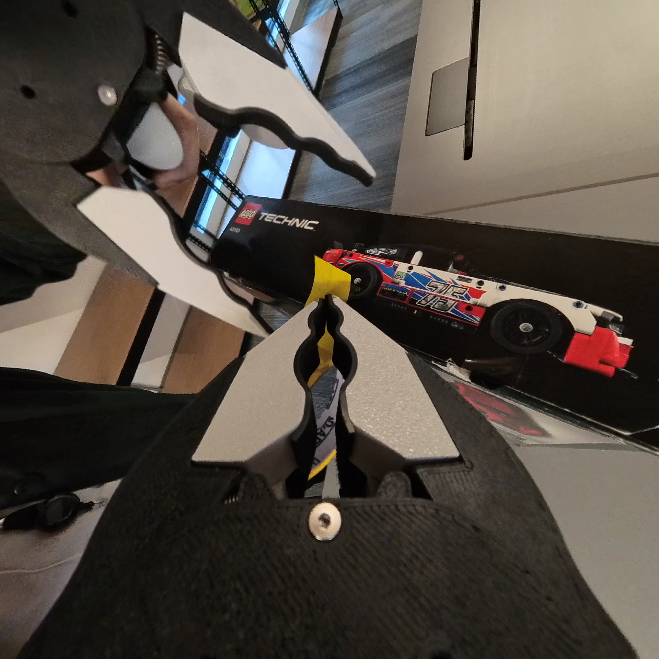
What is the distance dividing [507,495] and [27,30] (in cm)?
19.3

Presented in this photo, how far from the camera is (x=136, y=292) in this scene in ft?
4.245

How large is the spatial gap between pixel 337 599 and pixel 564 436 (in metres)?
0.128

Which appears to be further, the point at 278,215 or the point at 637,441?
the point at 278,215

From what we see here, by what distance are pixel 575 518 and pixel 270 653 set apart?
1.565 ft

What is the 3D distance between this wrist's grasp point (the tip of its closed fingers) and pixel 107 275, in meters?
1.852

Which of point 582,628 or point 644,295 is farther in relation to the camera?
point 644,295

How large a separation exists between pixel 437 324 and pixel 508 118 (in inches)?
30.80

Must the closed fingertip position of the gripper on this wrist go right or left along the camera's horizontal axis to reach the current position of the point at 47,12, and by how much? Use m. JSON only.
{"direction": "left", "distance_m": 0.091}

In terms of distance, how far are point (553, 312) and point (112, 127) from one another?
182mm

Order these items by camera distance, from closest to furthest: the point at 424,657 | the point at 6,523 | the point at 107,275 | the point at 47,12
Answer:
the point at 424,657 → the point at 47,12 → the point at 6,523 → the point at 107,275

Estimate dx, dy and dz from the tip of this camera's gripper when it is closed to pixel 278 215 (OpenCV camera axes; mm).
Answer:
(-35, -68, 44)

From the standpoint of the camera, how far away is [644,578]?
303 mm

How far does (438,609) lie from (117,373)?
1.401 metres

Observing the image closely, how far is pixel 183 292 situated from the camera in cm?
13.3

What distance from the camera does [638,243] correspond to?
9.8 centimetres

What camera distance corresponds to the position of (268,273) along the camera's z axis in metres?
0.182

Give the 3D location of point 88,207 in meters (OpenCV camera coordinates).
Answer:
(-0.098, -0.049, 0.112)

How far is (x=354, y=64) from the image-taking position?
7.653 feet

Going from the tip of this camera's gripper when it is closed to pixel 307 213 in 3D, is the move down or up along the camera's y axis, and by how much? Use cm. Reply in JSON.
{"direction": "up", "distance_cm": 6.4}

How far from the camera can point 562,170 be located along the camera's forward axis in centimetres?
53.0

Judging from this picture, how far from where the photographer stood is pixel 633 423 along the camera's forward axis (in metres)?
0.083

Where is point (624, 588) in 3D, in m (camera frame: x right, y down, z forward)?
(0.327, 0.288, 0.307)

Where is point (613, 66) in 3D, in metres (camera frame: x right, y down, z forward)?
(0.570, -0.528, 0.555)

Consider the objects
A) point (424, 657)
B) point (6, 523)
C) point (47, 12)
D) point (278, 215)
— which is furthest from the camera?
point (6, 523)

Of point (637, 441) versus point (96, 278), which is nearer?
point (637, 441)

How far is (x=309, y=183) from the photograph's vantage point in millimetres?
2057
